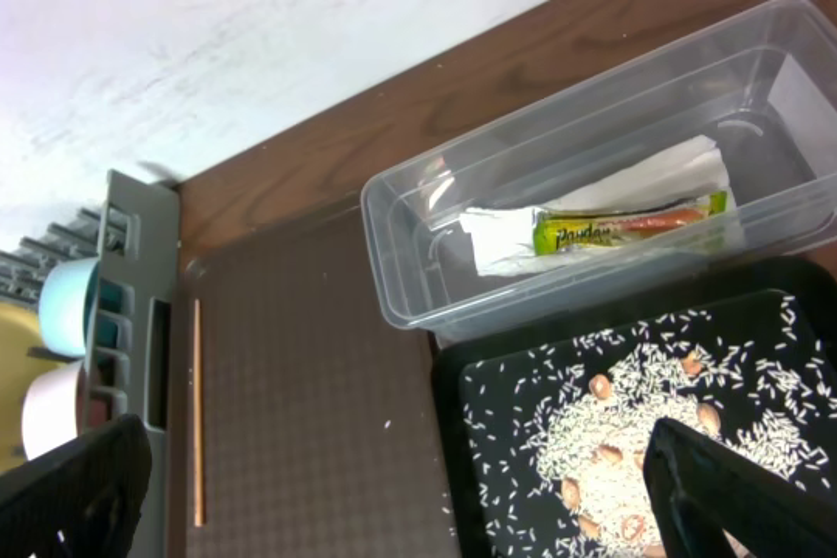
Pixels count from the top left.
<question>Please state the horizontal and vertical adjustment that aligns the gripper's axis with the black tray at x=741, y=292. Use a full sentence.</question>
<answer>To center the black tray at x=741, y=292 on the tool axis, the gripper moves 24.7 centimetres to the right and 8.5 centimetres down.</answer>
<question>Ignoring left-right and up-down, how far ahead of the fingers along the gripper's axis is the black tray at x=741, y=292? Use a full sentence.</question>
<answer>The along-axis distance from the fingertips to the black tray at x=741, y=292 works out to 24.7 centimetres.</answer>
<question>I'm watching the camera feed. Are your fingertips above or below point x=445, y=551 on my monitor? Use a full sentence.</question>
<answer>In the picture, the fingertips are above point x=445, y=551.</answer>
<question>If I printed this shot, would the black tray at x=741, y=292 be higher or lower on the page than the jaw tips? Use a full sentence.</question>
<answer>The black tray at x=741, y=292 is higher in the shot.</answer>
